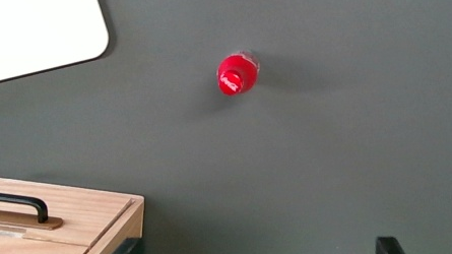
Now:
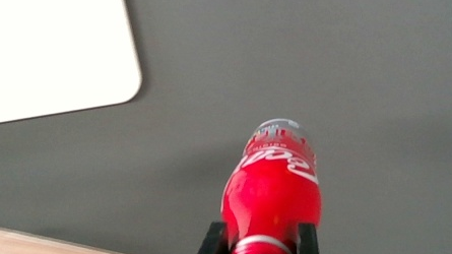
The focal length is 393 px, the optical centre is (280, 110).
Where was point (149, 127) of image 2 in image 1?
[119, 78]
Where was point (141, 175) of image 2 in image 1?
[116, 120]
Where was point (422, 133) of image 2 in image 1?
[346, 66]
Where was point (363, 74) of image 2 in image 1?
[293, 20]
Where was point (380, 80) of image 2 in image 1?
[307, 24]
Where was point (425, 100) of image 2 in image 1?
[345, 38]
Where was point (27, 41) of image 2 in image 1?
[9, 11]
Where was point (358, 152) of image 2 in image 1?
[295, 86]
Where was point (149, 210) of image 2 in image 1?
[125, 150]
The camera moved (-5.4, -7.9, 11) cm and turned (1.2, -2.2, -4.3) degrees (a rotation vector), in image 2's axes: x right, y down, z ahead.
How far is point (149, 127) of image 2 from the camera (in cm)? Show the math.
Match in image 1: (119, 78)
Lens distortion: small
With the camera's turn undone = (119, 78) rotated by (-1.2, 2.2, 4.3) degrees = (139, 75)
Parallax in y = 75 - 127 = -52 px
Pixels from centre = 75 - 110 = -35 px
Depth = (focal length * move down - pixels from centre * move ahead) / parallax = (393 * (-7.9) - (-35) * 11) / (-52) = (-3104.7 - (-385)) / (-52) = -2719.7 / (-52) = 52.3 cm
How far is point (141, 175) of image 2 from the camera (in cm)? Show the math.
Match in image 1: (116, 120)
Lens distortion: small
With the camera's turn undone = (116, 120) rotated by (-1.2, 2.2, 4.3) degrees = (133, 116)
Parallax in y = 116 - 175 = -59 px
Pixels from centre = 116 - 110 = 6 px
Depth = (focal length * move down - pixels from centre * move ahead) / parallax = (393 * (-7.9) - 6 * 11) / (-59) = (-3104.7 - 66) / (-59) = -3170.7 / (-59) = 53.7 cm
